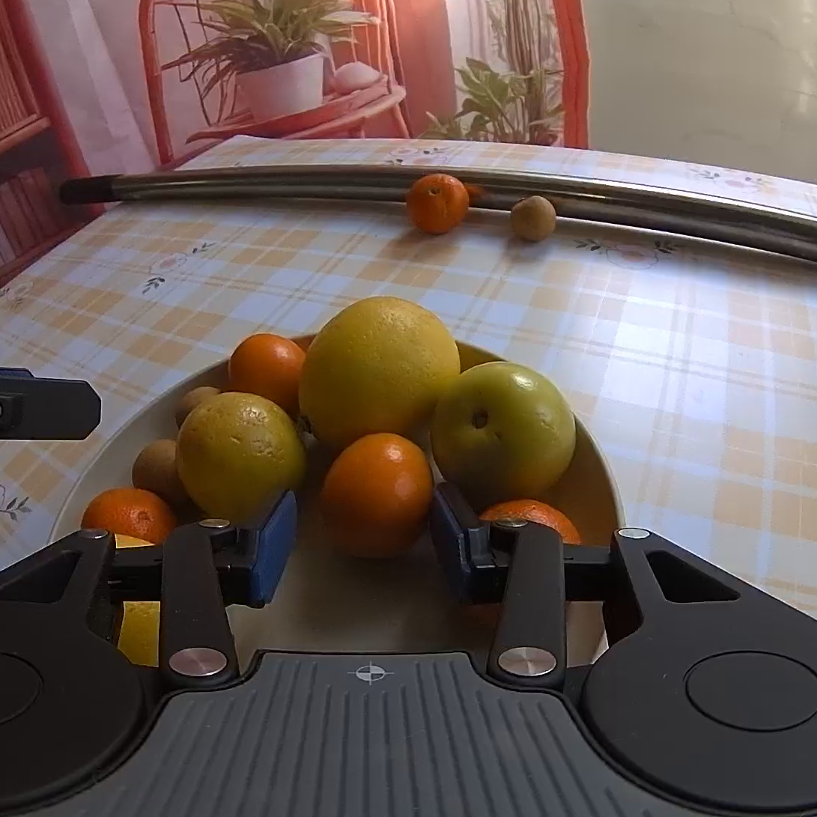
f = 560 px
To find the kiwi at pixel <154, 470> in a copy of this photo rotated 180 degrees, should you look on the left or right?
=> right
If the kiwi is dragged toward the tangerine at pixel <436, 200>, which side of the kiwi trails, right or left?
=> left
If a depth image from this camera shows near things brighter, would the green apple appear brighter than the tangerine at pixel <436, 200>?
=> yes
Tearing strips off a print of this image starting at its top, which of the tangerine at pixel <436, 200> or the green apple is torn away first?
=> the tangerine
Suppose someone insists the tangerine at pixel <436, 200> is not farther from the camera than the kiwi. Are they right or wrong?
=> wrong
Which of the green apple or the tangerine at pixel <436, 200> would a wiper moving upward from the image's bottom border reach sooner?
=> the green apple
